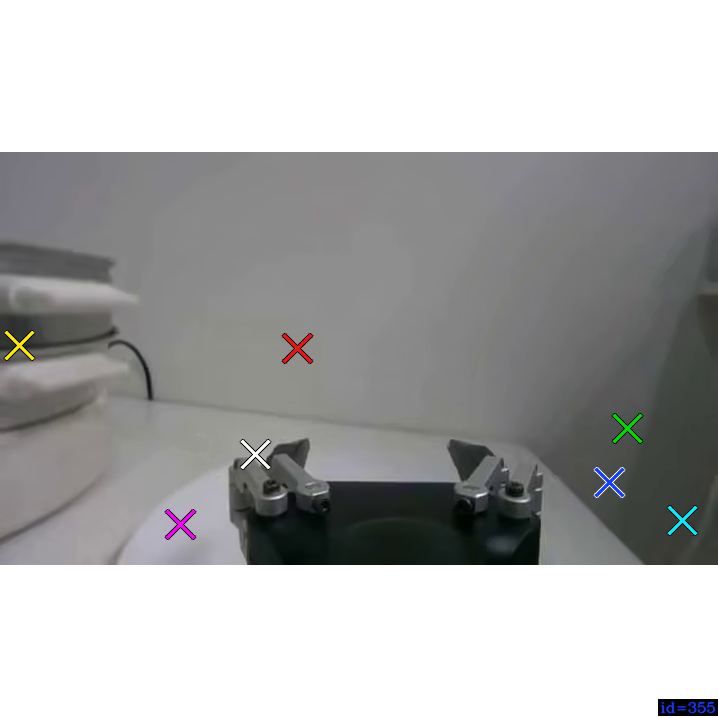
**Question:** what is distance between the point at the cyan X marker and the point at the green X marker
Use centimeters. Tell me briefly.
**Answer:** About 20 centimetres apart.

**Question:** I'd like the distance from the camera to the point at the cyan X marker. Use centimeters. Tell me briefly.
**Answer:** Approximately 63 centimetres.

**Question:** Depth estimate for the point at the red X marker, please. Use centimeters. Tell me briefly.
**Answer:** 61 centimetres.

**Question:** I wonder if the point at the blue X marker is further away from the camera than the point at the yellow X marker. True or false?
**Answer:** True.

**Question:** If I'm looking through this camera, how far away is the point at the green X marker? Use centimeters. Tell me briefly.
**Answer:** I'd say 61 centimetres.

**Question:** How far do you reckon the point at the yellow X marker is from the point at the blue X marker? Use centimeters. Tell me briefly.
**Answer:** Roughly 80 centimetres.

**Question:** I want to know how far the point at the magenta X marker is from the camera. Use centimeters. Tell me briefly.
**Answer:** Looks like 28 centimetres.

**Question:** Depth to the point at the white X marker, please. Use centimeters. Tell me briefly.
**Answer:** 47 centimetres from the camera.

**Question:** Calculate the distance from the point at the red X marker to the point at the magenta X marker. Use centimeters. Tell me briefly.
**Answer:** 35 centimetres or so.

